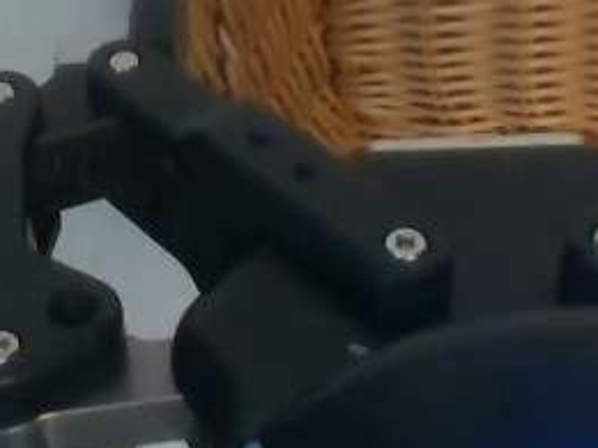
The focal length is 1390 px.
Prompt: From the camera, how far is the spot at pixel (x=447, y=49)? Tell me briefly.
Response: In camera coordinates, the spot at pixel (x=447, y=49) has a depth of 41.3 cm.

Prompt: From the camera, how far is the spot at pixel (x=578, y=122)? Tell me briefly.
Response: In camera coordinates, the spot at pixel (x=578, y=122) has a depth of 42.9 cm.

Prompt: From the camera, how far is the spot at pixel (x=573, y=63)? Tell me briefly.
Response: In camera coordinates, the spot at pixel (x=573, y=63) has a depth of 41.4 cm.

Prompt: From the camera, how far is the spot at pixel (x=415, y=104)? Tell me briefly.
Response: In camera coordinates, the spot at pixel (x=415, y=104) has a depth of 42.6 cm.

